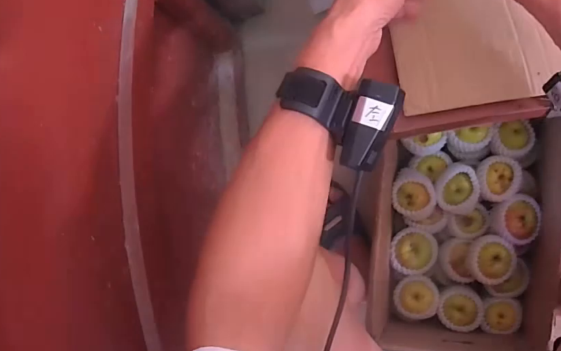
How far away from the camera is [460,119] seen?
40.4 cm

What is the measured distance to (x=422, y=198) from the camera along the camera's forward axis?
2.064 feet

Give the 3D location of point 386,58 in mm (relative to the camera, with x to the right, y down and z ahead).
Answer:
(107, -125, 422)

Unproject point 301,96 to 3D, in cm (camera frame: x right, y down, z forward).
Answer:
(1.4, -5.8, 30.6)

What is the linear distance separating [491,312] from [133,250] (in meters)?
0.570

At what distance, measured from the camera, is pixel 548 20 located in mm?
273

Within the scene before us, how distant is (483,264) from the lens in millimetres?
584

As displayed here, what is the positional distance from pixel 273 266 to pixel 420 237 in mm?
464

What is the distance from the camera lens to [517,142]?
582mm

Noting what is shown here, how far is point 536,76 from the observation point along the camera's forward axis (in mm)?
362

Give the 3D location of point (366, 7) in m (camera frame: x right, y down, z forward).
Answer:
(0.063, -0.137, 0.317)

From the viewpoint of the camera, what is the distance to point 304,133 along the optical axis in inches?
12.01

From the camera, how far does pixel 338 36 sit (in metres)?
0.313

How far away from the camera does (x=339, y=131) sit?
311 millimetres

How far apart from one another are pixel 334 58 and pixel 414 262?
1.507 feet
